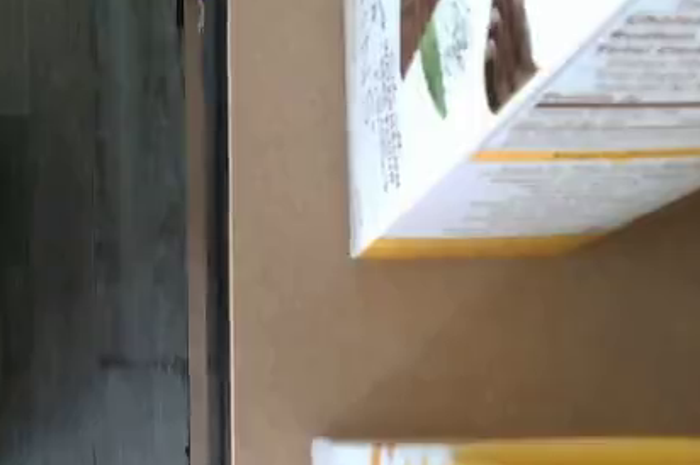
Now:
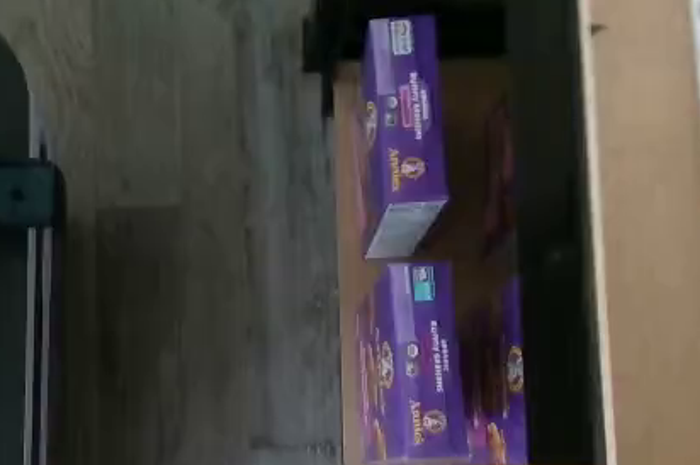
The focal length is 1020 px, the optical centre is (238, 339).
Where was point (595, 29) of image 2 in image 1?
out of view
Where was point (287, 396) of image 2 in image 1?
[138, 313]
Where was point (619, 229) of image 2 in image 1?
[249, 55]
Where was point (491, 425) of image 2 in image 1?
hidden
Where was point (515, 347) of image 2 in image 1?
hidden
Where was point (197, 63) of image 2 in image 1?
out of view
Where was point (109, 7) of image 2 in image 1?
out of view
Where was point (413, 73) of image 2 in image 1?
out of view
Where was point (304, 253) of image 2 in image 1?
[158, 168]
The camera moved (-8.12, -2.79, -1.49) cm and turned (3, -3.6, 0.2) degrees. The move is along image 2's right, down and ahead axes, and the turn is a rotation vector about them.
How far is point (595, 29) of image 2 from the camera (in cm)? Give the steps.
Same point in image 1: out of view, so can't triangulate
Depth by eye ≈ 27.8 cm
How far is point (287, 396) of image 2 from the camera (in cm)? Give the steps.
Same point in image 1: (138, 313)
Lens distortion: small
With the camera's turn undone = (138, 313) rotated by (-3, 3.6, -0.2) degrees = (202, 367)
Shift in x = 202 - 287 = -85 px
Pixels from centre = 202 - 238 = -36 px
Depth = (focal length × move right - pixels from centre × move ahead) / shift = (1020 × (-8.12) - (-36) × (-1.49)) / (-85) = (-8282.4 - 53.64) / (-85) = -8336.04 / (-85) = 98.1 cm
